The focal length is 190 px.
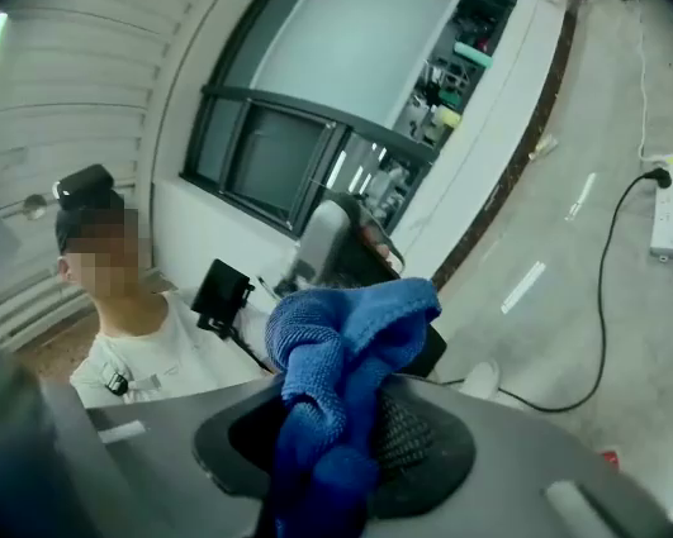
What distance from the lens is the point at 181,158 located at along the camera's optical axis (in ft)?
5.005

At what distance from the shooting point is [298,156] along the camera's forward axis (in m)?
1.331

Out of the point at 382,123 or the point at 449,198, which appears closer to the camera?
the point at 449,198

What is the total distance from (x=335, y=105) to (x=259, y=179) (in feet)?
2.674

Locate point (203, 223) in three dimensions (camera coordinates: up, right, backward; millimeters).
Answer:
(394, -1106, -1415)

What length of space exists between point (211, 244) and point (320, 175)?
1.059 meters

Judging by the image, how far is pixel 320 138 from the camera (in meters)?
1.174

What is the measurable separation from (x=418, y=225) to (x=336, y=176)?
71.2 cm

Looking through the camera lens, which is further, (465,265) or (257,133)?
(257,133)

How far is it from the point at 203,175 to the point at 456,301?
2381 mm

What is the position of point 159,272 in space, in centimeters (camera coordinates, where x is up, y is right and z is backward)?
(-1.1, -212.7, -183.7)

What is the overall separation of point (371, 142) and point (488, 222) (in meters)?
0.862

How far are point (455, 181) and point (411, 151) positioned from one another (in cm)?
35.4

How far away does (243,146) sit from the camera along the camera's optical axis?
1.407m

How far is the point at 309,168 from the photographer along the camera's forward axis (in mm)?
1269

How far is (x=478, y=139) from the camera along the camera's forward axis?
2.303 ft

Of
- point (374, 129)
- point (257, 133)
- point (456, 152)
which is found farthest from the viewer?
point (257, 133)

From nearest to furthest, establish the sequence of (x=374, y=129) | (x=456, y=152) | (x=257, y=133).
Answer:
1. (x=456, y=152)
2. (x=374, y=129)
3. (x=257, y=133)

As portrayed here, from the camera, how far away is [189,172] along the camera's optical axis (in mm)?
1629

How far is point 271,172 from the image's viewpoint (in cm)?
143.1

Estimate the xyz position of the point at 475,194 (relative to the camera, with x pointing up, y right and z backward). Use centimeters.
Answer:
(37.1, 66.8, -78.5)

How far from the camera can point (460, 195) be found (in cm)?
81.4

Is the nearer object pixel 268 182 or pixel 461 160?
pixel 461 160
